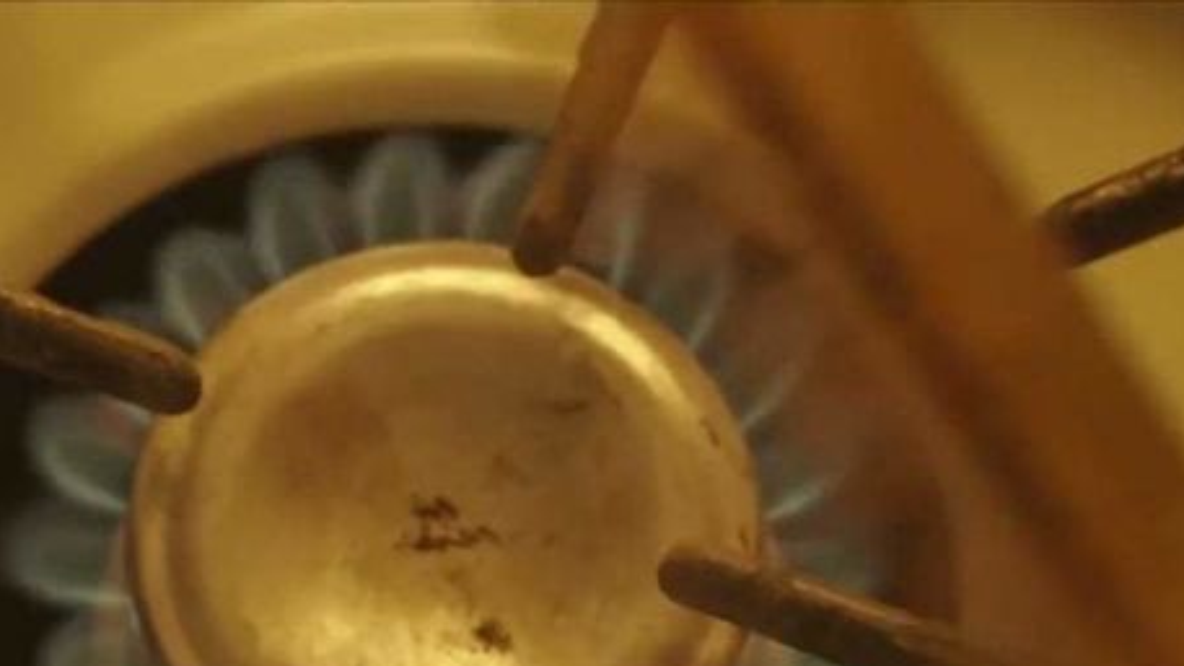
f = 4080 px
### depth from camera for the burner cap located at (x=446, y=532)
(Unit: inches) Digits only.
17.9

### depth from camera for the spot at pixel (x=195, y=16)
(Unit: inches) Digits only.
19.0

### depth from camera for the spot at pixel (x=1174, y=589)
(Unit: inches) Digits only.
13.6

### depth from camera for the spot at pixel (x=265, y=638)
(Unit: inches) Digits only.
17.7

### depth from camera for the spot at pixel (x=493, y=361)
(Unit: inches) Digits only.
18.2

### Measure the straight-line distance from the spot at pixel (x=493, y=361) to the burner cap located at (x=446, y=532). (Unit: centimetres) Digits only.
2.2

